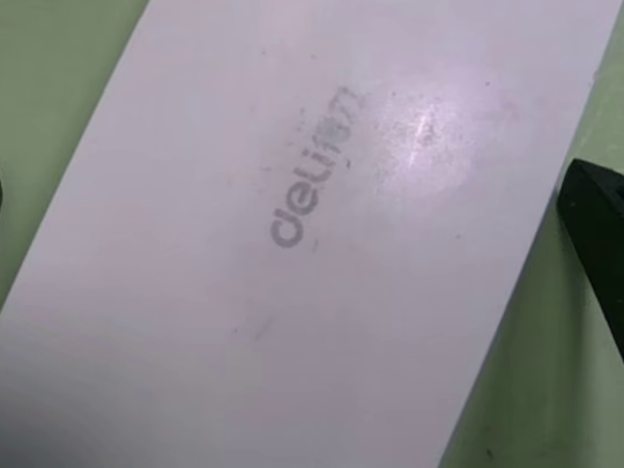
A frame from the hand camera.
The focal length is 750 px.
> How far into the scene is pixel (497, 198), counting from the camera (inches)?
About 4.0 in from the camera.
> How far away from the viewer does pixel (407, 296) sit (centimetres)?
Somewhere near 9.8 cm.
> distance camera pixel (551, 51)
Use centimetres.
Close to 10.5 cm.
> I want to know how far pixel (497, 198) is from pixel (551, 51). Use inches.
It's about 0.9 in.
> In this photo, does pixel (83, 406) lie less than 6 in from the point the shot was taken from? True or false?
true
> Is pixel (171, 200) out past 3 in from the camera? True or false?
true
